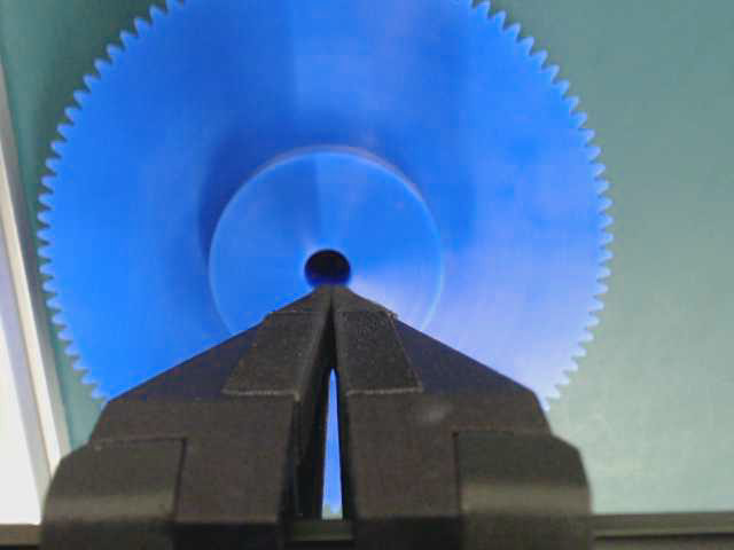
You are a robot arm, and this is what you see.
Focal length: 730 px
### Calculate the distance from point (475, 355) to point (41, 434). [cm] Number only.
12.6

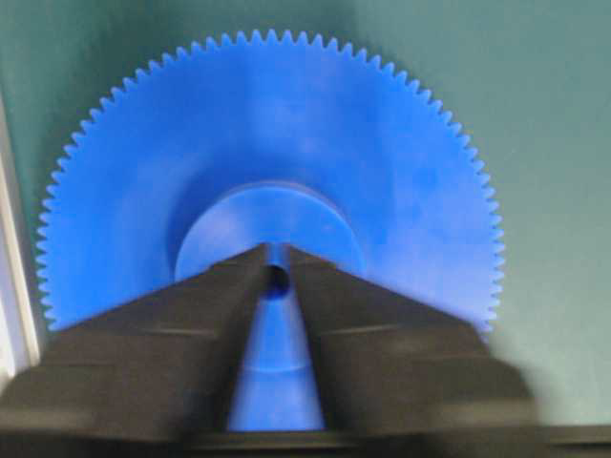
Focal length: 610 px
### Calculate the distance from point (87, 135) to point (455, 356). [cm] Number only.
14.2

